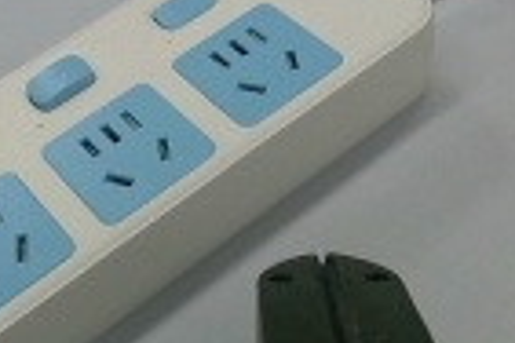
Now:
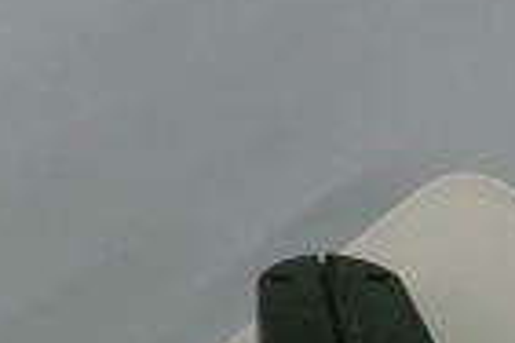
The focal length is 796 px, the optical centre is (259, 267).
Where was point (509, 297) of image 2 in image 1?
out of view
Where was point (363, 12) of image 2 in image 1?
out of view
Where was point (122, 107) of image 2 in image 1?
out of view
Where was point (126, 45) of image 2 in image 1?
out of view
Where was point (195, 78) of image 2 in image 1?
out of view
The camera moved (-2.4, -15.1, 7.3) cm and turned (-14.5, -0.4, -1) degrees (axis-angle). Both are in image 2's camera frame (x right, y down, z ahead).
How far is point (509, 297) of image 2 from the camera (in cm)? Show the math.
Match in image 1: out of view, so can't triangulate
Depth ≈ 12.9 cm
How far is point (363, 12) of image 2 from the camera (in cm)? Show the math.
Match in image 1: out of view, so can't triangulate
Depth ≈ 18.4 cm
